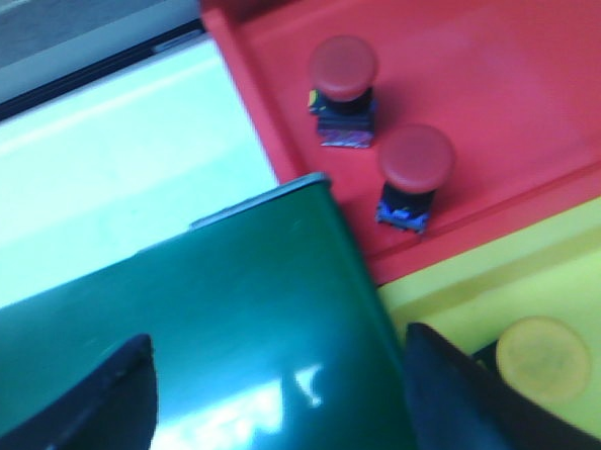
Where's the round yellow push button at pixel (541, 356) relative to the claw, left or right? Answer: right
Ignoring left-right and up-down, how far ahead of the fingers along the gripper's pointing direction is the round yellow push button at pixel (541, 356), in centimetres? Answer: 8.8
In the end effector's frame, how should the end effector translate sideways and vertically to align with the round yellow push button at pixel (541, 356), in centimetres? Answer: right: 11.2; down: 5.7
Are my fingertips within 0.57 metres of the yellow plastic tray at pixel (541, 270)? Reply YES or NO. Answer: YES
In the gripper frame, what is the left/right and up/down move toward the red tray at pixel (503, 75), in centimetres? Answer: right: 15.0; up: 5.0
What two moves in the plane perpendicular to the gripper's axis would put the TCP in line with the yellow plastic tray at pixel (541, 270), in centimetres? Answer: right: 15.4; down: 5.5
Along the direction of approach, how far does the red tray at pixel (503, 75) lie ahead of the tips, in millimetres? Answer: 259
